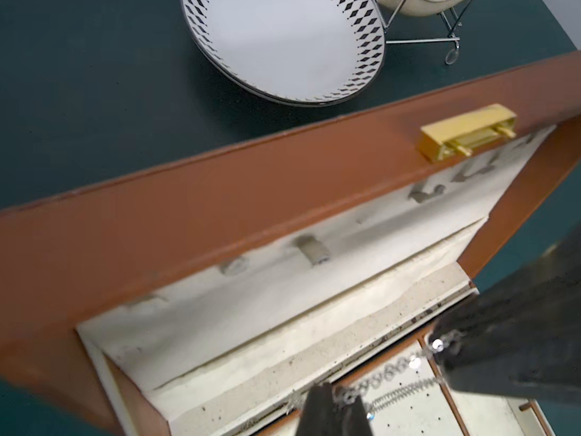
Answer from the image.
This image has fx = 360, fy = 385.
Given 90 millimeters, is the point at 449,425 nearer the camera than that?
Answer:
No.
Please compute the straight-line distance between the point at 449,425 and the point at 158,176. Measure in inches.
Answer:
About 9.2 inches.
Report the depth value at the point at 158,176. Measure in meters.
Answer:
Maybe 0.084 meters.
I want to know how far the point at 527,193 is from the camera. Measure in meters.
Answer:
I'd estimate 0.198 meters.
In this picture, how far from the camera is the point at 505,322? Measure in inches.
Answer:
The point at 505,322 sits about 3.1 inches away.
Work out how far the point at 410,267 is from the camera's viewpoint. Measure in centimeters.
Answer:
It's 21.5 centimeters away.
